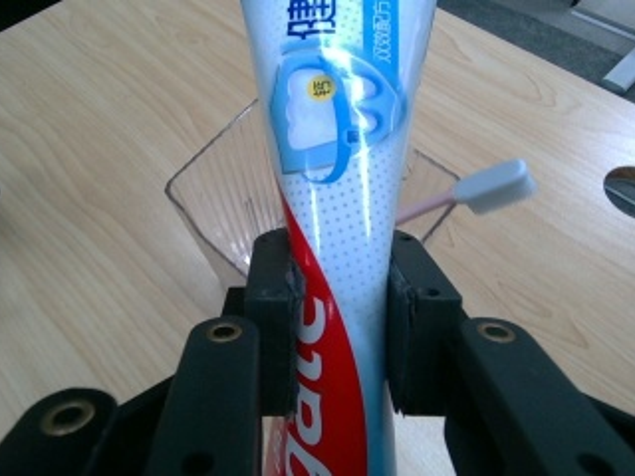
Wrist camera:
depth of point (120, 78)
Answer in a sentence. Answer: Point (120, 78) is at a depth of 39.0 cm.
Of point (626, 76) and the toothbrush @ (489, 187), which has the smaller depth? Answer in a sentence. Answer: Comparing point (626, 76) and the toothbrush @ (489, 187), the smaller distance from the camera belongs to the toothbrush @ (489, 187).
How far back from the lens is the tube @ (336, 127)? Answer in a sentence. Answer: Seen from the camera, the tube @ (336, 127) lies at a depth of 7.8 cm.
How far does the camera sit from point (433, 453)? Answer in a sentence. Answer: From where the picture was taken, point (433, 453) is about 24.3 cm away.
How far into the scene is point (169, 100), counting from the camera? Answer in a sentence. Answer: Point (169, 100) appears at a camera distance of 37.6 cm.
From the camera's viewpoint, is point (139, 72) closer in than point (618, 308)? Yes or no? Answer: No
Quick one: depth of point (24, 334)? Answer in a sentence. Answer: The range from the camera to point (24, 334) is 27.3 cm.
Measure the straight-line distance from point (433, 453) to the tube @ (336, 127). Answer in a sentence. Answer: From point (433, 453) to the tube @ (336, 127) it is 22.4 cm.
